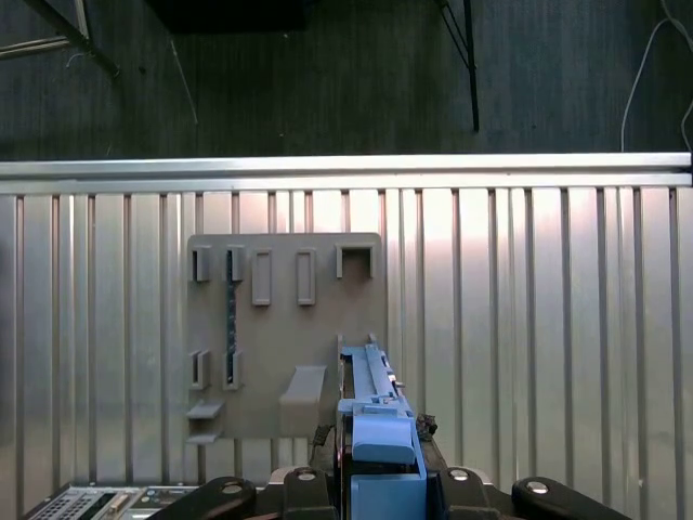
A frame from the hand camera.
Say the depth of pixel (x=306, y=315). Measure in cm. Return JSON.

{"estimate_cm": 45.0}

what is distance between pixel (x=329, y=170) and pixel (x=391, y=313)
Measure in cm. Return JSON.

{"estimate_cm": 16.8}

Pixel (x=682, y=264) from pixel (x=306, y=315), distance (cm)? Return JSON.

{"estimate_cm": 40.9}

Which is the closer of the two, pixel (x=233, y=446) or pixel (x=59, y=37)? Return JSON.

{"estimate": "pixel (x=233, y=446)"}

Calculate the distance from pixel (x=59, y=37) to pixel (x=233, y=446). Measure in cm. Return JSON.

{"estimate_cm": 121.1}

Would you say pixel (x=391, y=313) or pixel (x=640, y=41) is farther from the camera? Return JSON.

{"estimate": "pixel (x=640, y=41)"}

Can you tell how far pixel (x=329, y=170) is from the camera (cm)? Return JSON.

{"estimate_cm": 46.3}

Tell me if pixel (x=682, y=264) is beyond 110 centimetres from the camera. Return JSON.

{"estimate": false}

